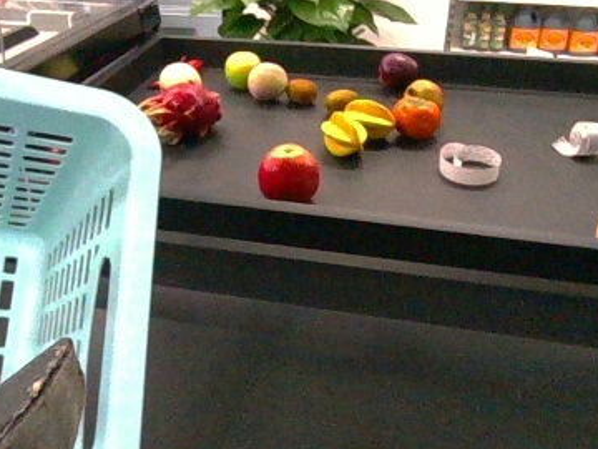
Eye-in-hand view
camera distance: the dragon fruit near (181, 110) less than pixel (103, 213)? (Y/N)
N.
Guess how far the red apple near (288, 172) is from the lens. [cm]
98.5 cm.
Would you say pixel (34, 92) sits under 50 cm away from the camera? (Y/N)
Y.
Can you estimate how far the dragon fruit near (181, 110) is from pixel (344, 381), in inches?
25.7 in.
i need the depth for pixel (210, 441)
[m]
0.627 m.
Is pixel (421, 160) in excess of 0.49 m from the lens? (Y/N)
Y.
